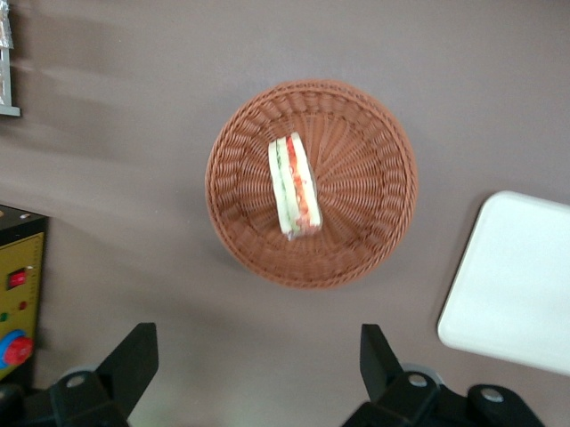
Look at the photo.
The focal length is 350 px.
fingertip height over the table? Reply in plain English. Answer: The tool tip's height over the table is 38.5 cm.
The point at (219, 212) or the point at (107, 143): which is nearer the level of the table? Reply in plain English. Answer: The one that's lower is the point at (107, 143).
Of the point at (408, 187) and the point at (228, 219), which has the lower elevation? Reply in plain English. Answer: The one that's lower is the point at (228, 219).
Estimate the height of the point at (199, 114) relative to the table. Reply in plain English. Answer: Measured up from the table, the point at (199, 114) is at 0.0 cm.
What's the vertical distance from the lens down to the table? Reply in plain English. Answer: The lens's height over the table is 53.3 cm.
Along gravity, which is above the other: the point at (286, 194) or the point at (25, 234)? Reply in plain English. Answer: Of the point at (286, 194) and the point at (25, 234), the point at (286, 194) is higher.
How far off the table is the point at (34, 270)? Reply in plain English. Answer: Relative to the table, the height of the point at (34, 270) is 3.1 cm.
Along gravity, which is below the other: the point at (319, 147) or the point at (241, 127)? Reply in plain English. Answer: Of the point at (319, 147) and the point at (241, 127), the point at (319, 147) is lower.
